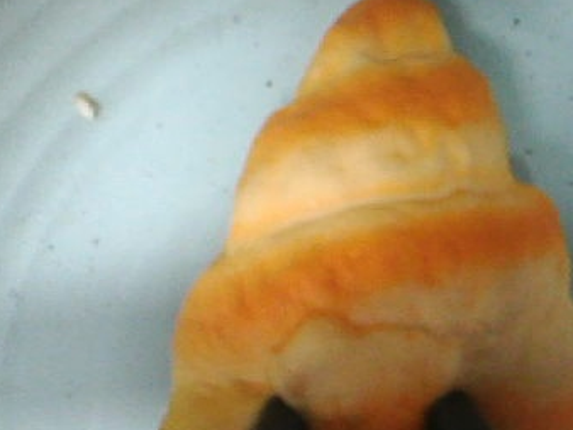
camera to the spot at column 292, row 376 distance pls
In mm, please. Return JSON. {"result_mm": 111}
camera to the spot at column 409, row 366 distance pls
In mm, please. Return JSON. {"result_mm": 109}
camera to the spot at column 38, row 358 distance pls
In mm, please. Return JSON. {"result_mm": 156}
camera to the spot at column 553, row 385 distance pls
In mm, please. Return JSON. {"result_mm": 119}
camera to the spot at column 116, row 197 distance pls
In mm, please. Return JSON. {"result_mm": 155}
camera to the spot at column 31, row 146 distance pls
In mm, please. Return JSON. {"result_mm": 150}
